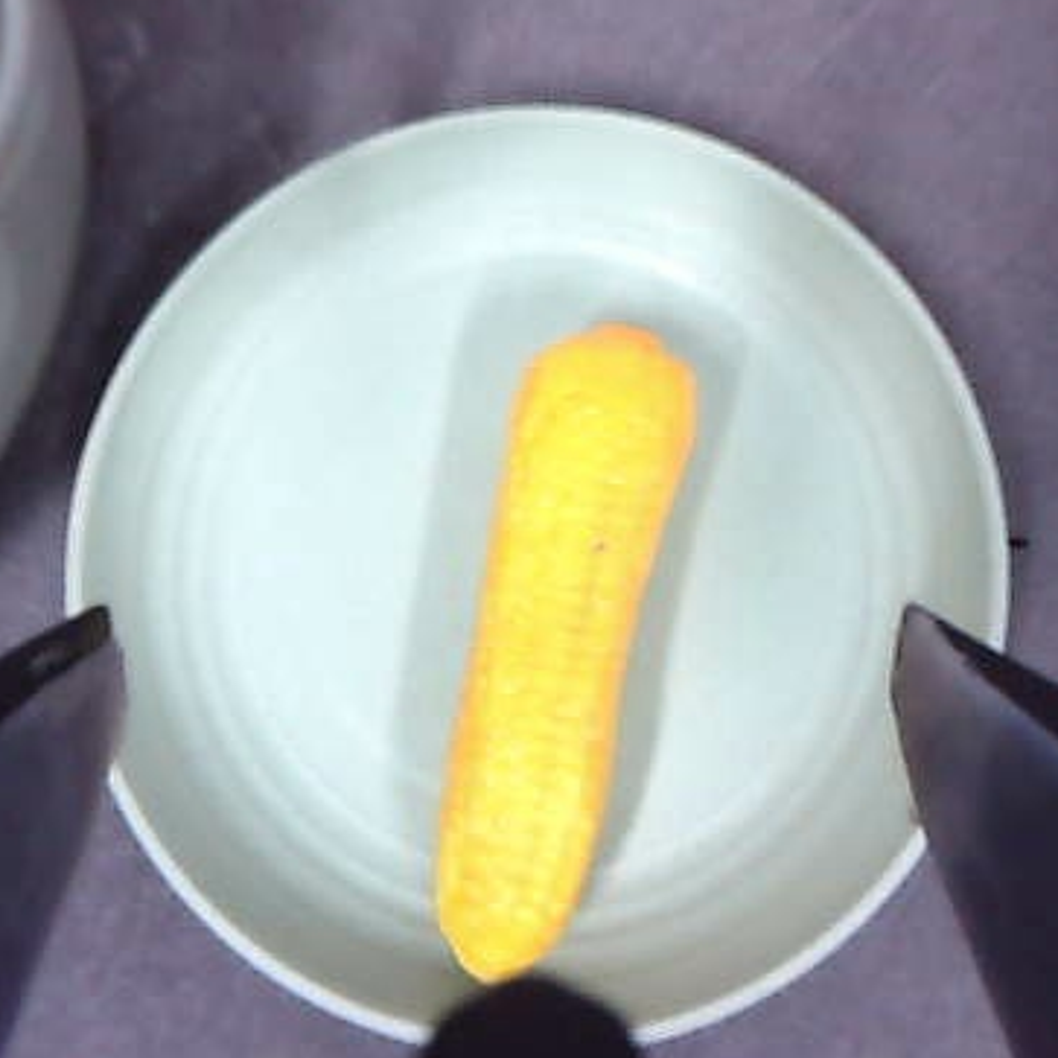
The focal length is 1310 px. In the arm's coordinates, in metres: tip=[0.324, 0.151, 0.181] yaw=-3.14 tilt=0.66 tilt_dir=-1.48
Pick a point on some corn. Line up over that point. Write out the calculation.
Corn: at (561, 639)
Spot straight below the gripper: (548, 707)
Error right in the image ≈ 0.002 m
Error up in the image ≈ 0.014 m
Image right, in the arm's axes = (cos(yaw), sin(yaw)) = (cos(-3.14), sin(-3.14)) = (-1.000, -0.002)
Image up, in the arm's axes = (-sin(yaw), cos(yaw)) = (0.002, -1.000)
Move = error right × image right + error up × image up = 0.002 × (-1.000, -0.002) + 0.014 × (0.002, -1.000) = (-0.002, -0.014) m
Goal = tip + move = (0.324, 0.151) + (-0.002, -0.014) = (0.322, 0.137) m
Length of the move = √((-0.002)² + (-0.014)²) = 0.014 m
Lined up already (within 0.02 m)? 0.014 < 0.02, so yes
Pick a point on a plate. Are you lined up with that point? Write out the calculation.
Plate: at (284, 450)
Spot straight below the gripper: (548, 707)
Error right in the image ≈ -0.065 m
Error up in the image ≈ 0.061 m
Image right, in the arm's axes = (cos(yaw), sin(yaw)) = (cos(-3.14), sin(-3.14)) = (-1.000, -0.002)
Image up, in the arm's axes = (-sin(yaw), cos(yaw)) = (0.002, -1.000)
Move = error right × image right + error up × image up = -0.065 × (-1.000, -0.002) + 0.061 × (0.002, -1.000) = (0.065, -0.061) m
Goal = tip + move = (0.324, 0.151) + (0.065, -0.061) = (0.389, 0.090) m
Length of the move = √(0.065² + (-0.061)²) = 0.089 m
Lined up (within 0.02 m)? 0.089 ≥ 0.02, so no
